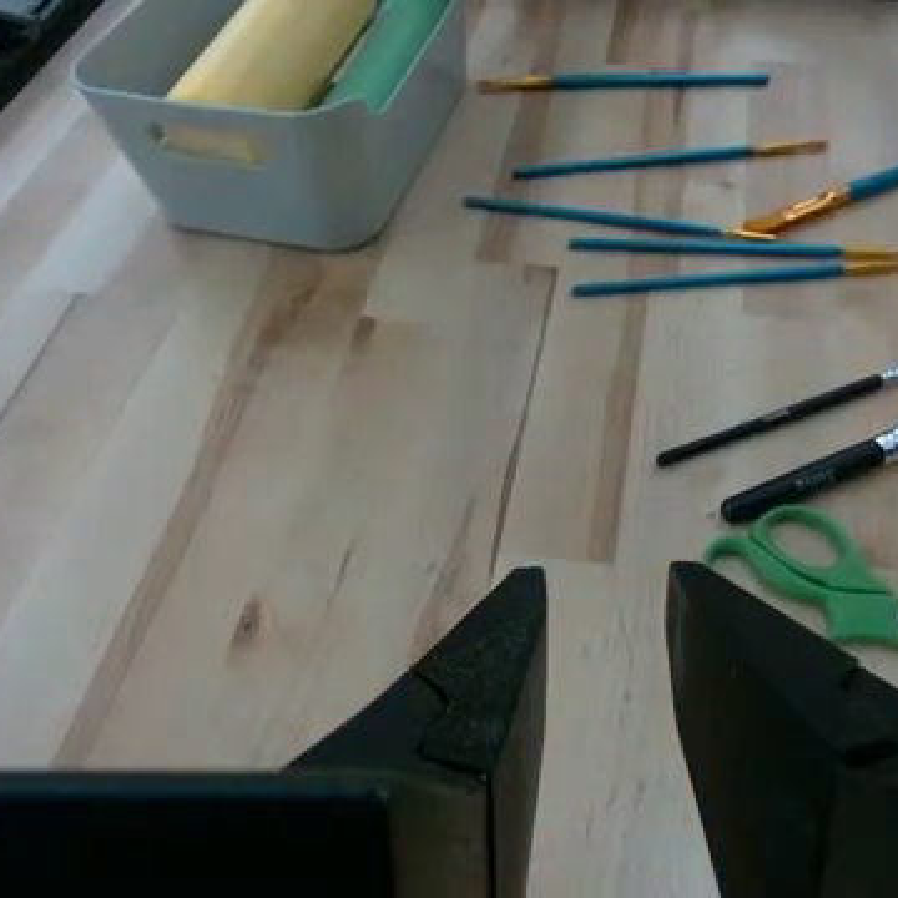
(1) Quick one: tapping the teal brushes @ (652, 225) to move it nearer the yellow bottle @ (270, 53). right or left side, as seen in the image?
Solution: right
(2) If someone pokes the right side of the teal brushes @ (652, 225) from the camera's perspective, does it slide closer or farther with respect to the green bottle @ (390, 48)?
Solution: closer
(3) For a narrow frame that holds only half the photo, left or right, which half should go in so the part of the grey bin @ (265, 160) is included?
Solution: left
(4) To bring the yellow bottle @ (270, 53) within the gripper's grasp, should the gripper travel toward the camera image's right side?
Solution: no
